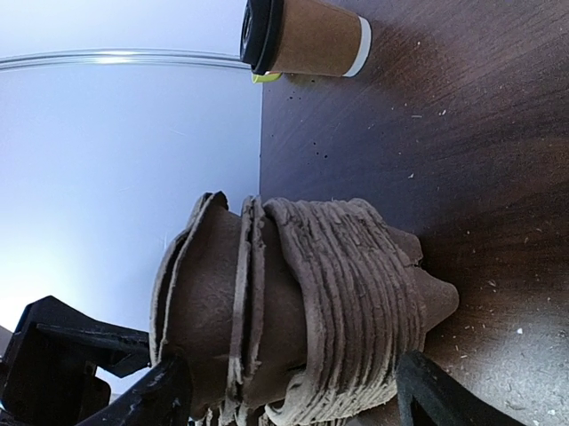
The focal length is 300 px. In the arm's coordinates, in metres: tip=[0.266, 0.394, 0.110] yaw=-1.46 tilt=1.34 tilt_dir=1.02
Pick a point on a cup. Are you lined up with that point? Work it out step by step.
Cup: pixel (313, 37)
Spot straight below the gripper: (327, 368)
Error right in the picture ~ -0.063 m
Error up in the picture ~ 0.214 m
Picture right, in the arm's axes = (cos(yaw), sin(yaw)) = (cos(-1.46), sin(-1.46)) = (0.111, -0.994)
Picture up, in the arm's axes = (-sin(yaw), cos(yaw)) = (0.994, 0.111)
Move = error right * picture right + error up * picture up = -0.063 * (0.111, -0.994) + 0.214 * (0.994, 0.111) = (0.206, 0.086) m
Goal = tip + move = (0.266, 0.394) + (0.206, 0.086) = (0.472, 0.480) m
Distance to move = sqrt(0.206**2 + 0.086**2) = 0.223 m
Lined up (within 0.02 m)? 0.223 >= 0.02, so no
